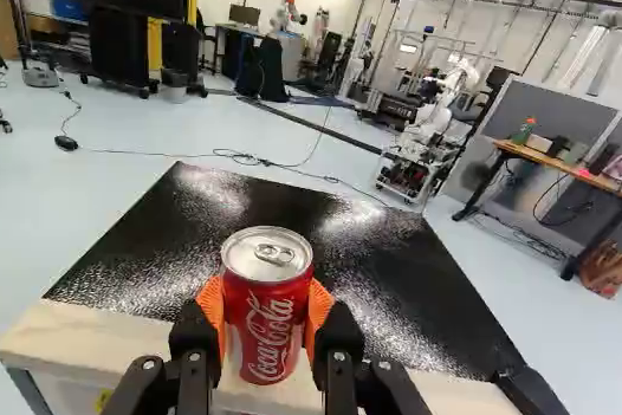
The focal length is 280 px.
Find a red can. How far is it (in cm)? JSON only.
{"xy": [266, 259], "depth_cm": 17.8}
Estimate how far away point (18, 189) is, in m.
1.64
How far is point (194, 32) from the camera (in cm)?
380.0
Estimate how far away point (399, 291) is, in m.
0.34
